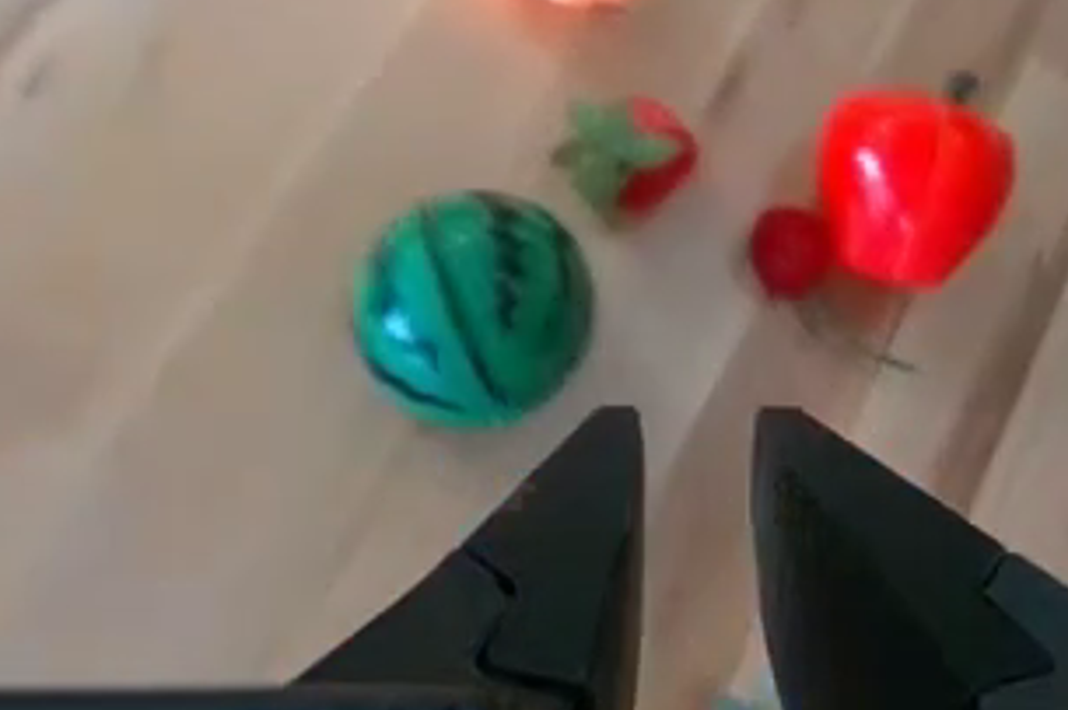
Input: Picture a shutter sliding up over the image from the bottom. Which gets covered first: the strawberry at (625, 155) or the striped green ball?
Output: the striped green ball
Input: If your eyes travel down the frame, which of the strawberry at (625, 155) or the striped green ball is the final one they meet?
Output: the striped green ball
